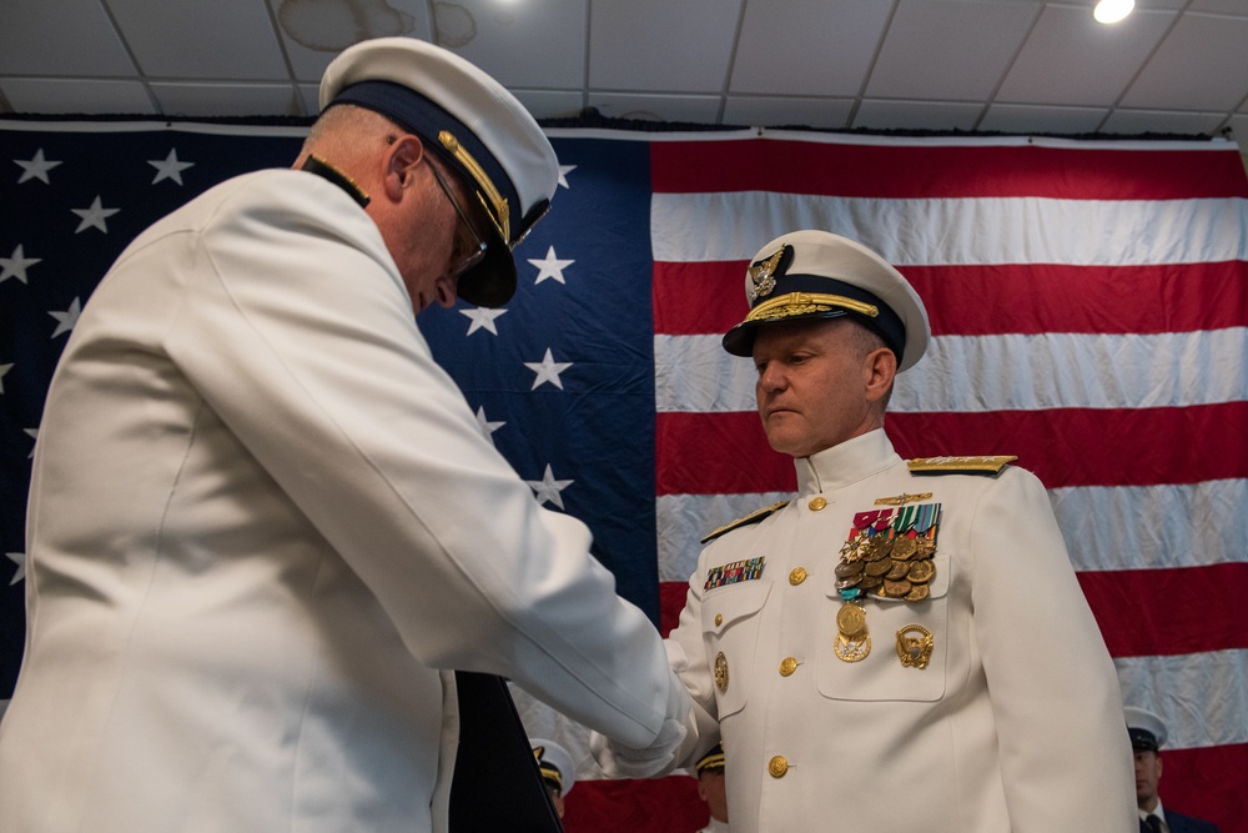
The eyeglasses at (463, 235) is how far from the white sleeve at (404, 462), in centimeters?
38.0 cm
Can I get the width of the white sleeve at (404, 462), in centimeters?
14.9 cm
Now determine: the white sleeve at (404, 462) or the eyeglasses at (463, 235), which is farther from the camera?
the eyeglasses
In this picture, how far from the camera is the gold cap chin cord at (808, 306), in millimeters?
1818 mm
